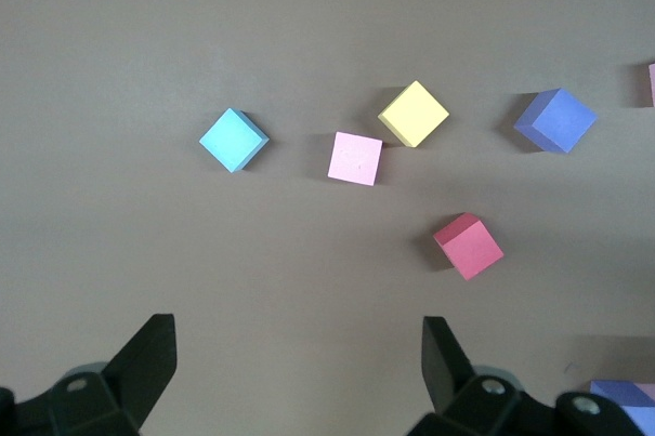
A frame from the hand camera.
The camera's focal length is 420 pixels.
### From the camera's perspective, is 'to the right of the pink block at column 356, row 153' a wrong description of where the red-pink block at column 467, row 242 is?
no

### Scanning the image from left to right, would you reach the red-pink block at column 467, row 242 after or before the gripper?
after

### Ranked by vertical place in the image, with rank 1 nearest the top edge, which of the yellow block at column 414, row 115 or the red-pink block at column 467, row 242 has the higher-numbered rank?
the red-pink block

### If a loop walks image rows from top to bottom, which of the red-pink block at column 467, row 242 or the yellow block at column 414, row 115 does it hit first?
the yellow block

